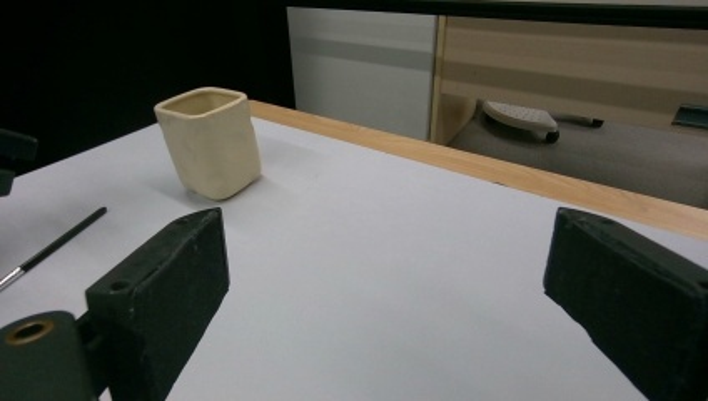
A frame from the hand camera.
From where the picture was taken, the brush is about 37.0 centimeters away.
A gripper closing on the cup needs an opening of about 9.4 centimeters.
